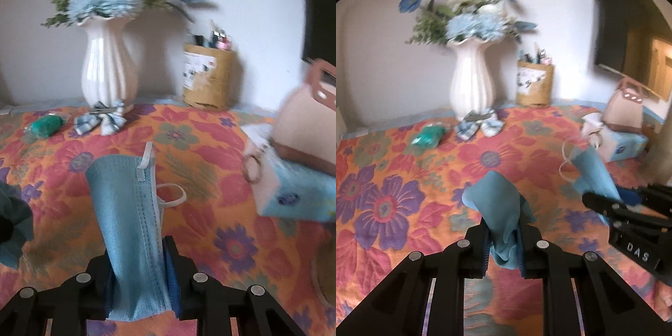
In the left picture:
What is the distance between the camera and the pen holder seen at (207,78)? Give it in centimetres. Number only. 29.9
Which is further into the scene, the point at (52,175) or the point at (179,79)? point at (179,79)
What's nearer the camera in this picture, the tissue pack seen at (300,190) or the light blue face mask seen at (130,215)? light blue face mask
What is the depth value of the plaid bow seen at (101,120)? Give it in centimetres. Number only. 27.3
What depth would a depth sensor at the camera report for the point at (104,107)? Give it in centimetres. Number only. 27.6
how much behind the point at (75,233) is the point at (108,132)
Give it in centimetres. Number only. 11.2
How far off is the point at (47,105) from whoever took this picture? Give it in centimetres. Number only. 35.1
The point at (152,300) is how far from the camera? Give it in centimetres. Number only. 7.4
